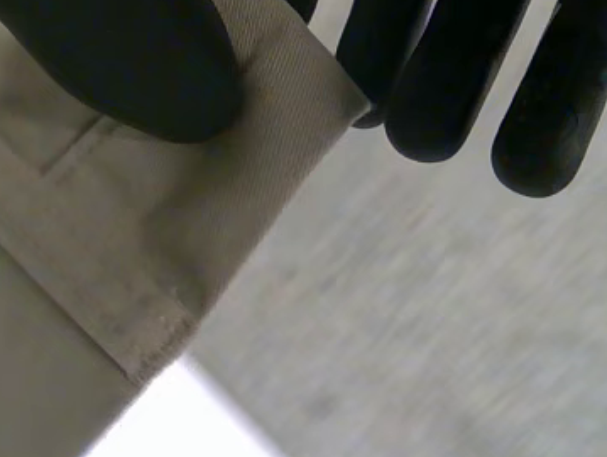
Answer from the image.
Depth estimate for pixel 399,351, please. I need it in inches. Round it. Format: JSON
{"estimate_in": 26}
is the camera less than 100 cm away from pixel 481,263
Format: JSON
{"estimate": true}
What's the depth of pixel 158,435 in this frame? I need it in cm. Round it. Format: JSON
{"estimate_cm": 66}
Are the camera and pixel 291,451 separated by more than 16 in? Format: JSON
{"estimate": true}
